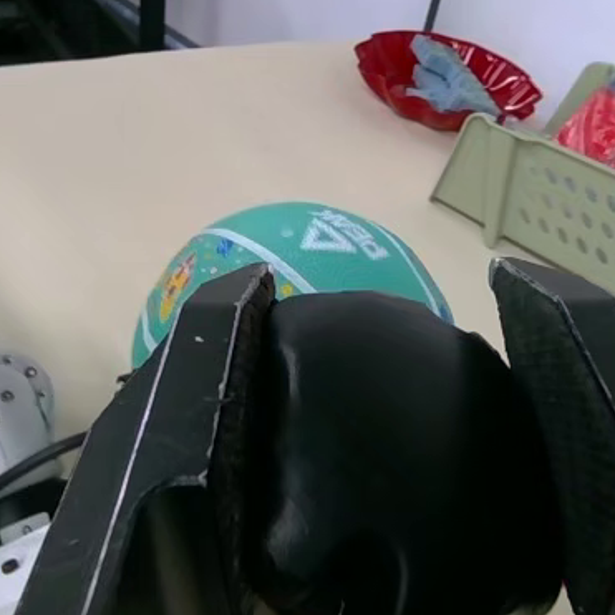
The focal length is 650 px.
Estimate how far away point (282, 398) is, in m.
0.072
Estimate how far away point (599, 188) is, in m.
0.514
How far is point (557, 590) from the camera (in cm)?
7.1
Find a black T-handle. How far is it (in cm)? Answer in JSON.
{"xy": [378, 464], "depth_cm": 6.7}
